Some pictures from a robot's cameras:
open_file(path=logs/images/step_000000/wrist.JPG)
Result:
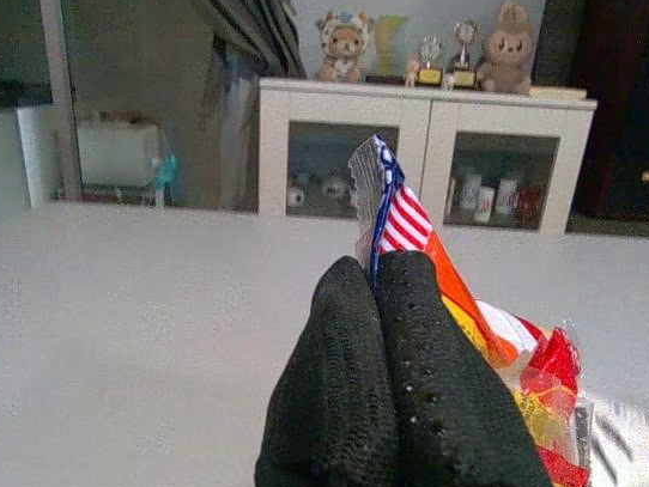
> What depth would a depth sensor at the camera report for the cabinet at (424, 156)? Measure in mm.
1035
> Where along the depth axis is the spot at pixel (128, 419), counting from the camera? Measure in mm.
298
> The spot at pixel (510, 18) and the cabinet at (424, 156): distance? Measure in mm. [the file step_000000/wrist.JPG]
476
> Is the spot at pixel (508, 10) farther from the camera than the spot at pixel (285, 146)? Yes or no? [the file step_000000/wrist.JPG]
Yes.
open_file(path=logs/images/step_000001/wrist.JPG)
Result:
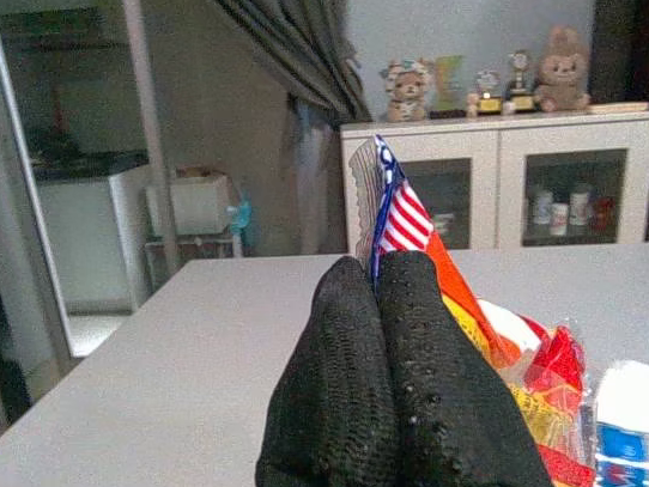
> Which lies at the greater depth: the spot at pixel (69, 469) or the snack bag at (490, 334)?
spot at pixel (69, 469)
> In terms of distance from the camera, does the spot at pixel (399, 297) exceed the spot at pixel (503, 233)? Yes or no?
No.
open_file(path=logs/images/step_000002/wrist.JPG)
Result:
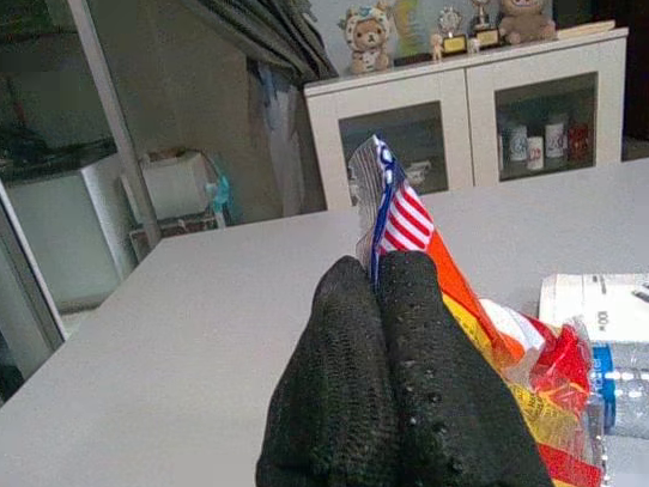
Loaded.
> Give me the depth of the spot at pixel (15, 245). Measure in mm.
1505
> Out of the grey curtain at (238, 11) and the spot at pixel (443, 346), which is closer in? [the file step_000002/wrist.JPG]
spot at pixel (443, 346)
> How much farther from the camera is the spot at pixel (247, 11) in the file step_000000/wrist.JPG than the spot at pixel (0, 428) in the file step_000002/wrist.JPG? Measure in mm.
776
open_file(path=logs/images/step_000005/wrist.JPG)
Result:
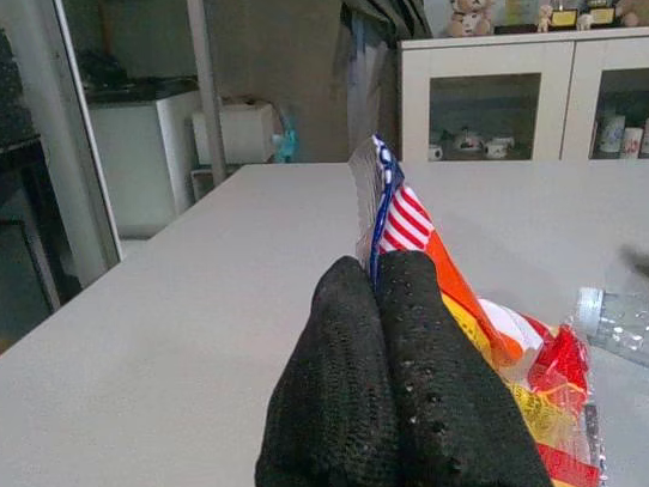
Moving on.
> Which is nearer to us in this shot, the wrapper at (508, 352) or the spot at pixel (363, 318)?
spot at pixel (363, 318)
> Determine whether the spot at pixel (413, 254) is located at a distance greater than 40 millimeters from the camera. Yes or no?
Yes.
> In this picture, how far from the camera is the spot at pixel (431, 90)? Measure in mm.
1045
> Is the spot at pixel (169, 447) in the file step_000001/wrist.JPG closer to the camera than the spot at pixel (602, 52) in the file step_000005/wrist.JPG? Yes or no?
Yes.
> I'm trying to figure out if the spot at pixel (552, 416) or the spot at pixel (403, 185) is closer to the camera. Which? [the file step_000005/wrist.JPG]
spot at pixel (403, 185)
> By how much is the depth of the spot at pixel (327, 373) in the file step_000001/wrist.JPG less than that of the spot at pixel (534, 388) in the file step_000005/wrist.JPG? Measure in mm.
87
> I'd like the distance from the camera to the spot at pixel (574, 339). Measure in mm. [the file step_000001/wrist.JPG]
156
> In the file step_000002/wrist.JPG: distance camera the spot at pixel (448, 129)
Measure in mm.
1084
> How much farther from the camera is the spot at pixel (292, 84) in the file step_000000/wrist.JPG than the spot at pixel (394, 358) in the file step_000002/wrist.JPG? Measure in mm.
916
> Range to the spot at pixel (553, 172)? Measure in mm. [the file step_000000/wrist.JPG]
1055
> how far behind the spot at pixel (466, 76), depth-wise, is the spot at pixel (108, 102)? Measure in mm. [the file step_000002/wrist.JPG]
329
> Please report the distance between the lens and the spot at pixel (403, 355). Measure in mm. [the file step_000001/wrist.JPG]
65
